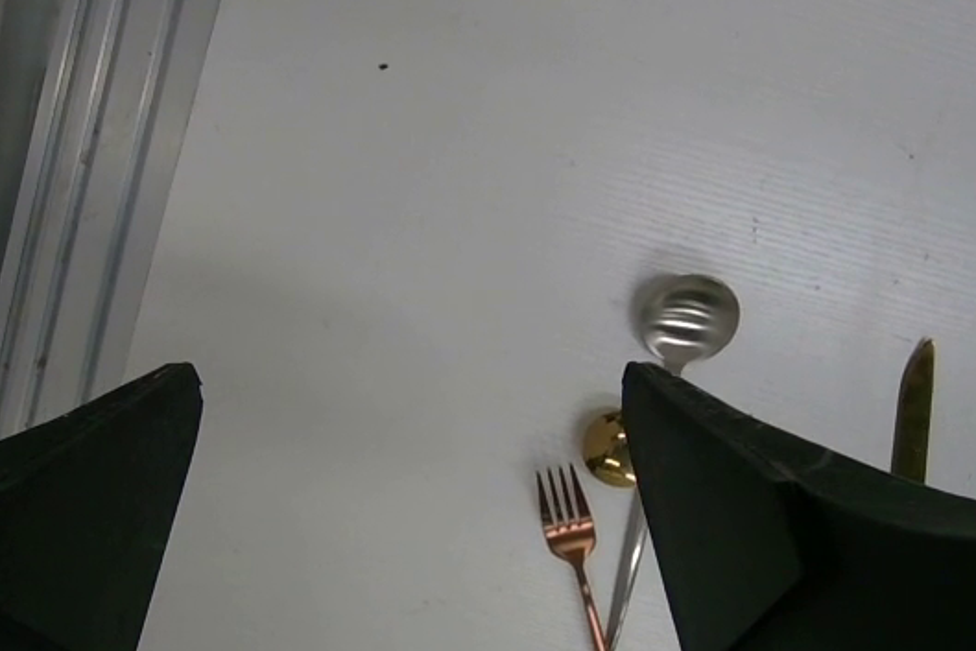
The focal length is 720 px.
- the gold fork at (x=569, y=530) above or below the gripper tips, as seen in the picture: Below.
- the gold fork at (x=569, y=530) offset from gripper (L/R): 79 millimeters to the right.
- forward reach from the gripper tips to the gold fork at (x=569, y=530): 65 millimeters.
